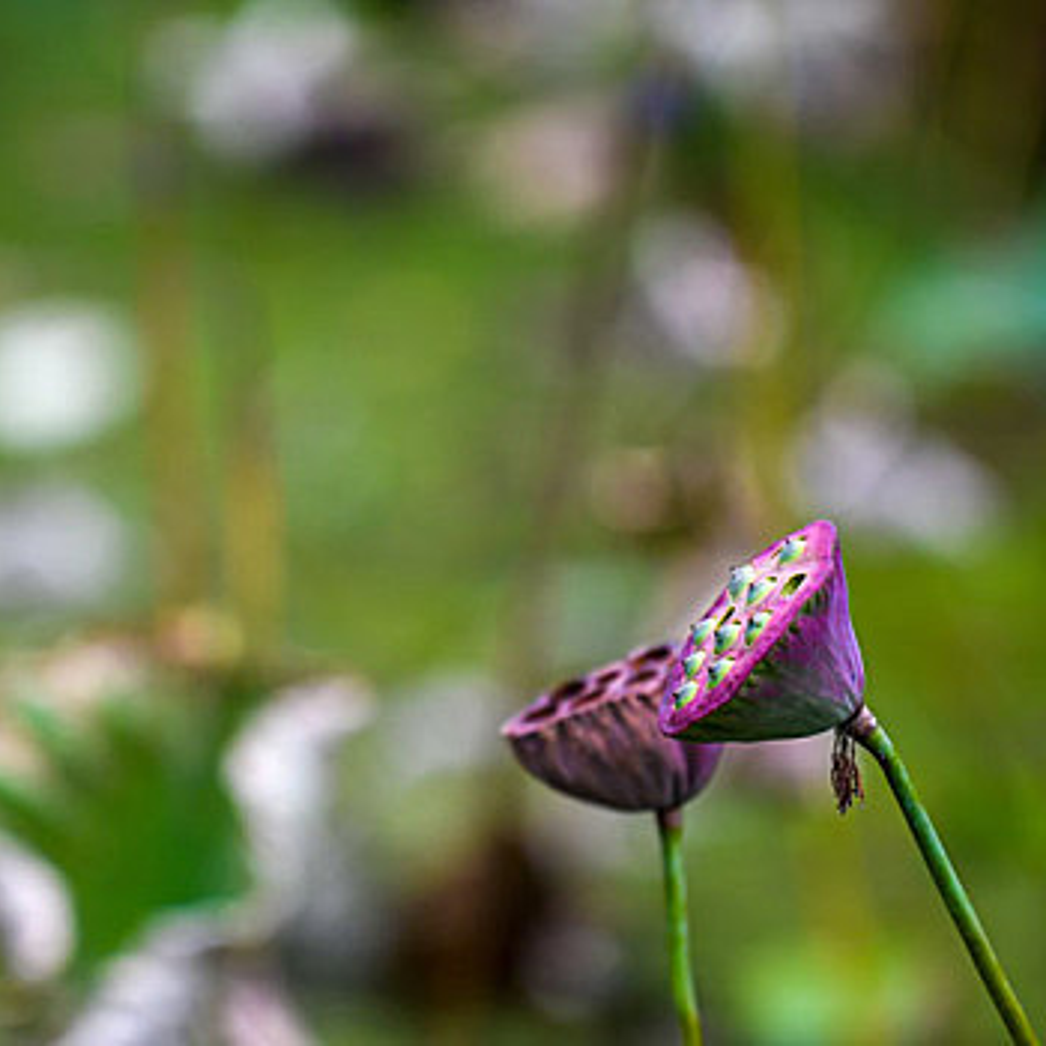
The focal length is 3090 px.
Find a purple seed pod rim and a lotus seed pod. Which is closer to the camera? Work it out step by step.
Purple seed pod rim: pixel (748, 623), depth ≈ 109.6 cm
Lotus seed pod: pixel (611, 739), depth ≈ 121.4 cm
Comparison: 109.6 < 121.4
Answer: purple seed pod rim
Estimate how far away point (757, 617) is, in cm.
109.4
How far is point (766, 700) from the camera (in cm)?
109.2
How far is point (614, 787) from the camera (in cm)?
123.2
